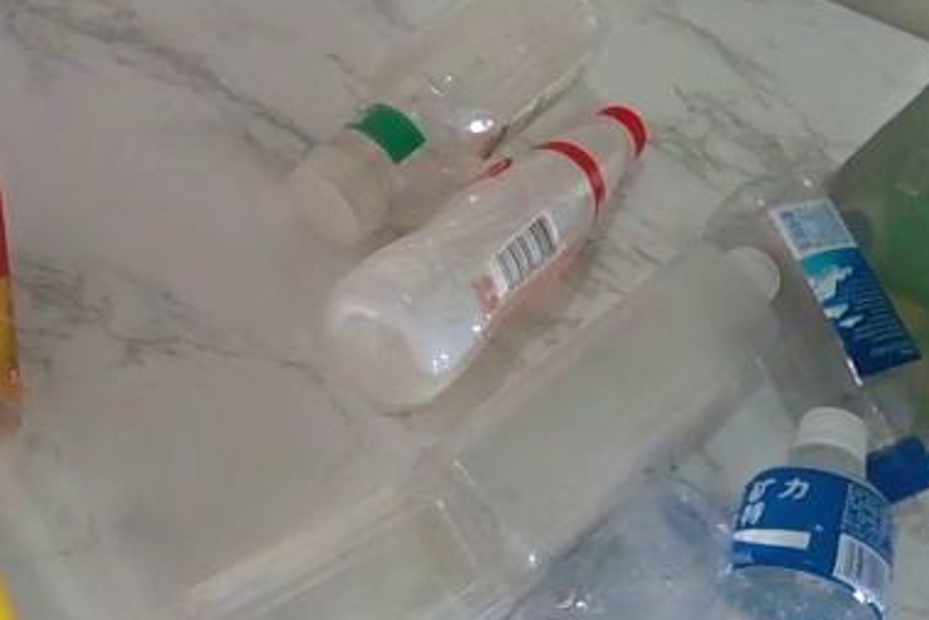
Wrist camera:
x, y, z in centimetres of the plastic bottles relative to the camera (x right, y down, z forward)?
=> (2.6, 7.6, 33.6)
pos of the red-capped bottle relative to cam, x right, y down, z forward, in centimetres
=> (-0.3, -2.1, 35.9)
